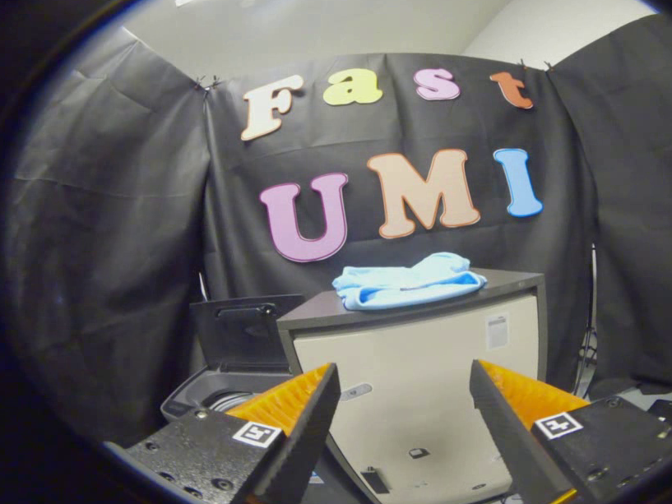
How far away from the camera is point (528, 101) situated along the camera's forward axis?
0.722 m

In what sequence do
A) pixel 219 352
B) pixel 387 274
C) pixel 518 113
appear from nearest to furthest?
1. pixel 387 274
2. pixel 219 352
3. pixel 518 113

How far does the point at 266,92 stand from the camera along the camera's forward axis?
0.898 meters

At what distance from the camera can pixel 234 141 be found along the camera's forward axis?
91.4 centimetres

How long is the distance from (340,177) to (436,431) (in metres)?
0.784

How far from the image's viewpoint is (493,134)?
2.438ft

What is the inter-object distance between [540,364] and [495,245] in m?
0.557

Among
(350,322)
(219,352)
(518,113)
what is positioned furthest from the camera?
(518,113)

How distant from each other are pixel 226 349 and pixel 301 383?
632 millimetres

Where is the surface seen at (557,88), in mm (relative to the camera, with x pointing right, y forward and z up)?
(924, 686, 904)

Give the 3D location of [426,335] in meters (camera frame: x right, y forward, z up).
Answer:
(0.109, 0.310, -0.122)

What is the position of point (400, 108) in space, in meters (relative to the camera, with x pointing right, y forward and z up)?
(0.191, 0.809, 0.587)

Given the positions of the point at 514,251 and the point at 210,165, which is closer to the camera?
the point at 514,251

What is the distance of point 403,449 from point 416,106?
109.8cm

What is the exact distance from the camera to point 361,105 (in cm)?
83.5

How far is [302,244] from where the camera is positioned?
0.870 metres

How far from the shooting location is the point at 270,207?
0.886m

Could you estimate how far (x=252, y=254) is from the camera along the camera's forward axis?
91.7 cm

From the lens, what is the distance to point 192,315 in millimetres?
670

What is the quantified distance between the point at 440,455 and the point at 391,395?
0.669ft

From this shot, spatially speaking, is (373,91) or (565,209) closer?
(565,209)

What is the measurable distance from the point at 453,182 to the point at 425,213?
5.96 inches

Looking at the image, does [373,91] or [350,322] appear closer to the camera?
[350,322]
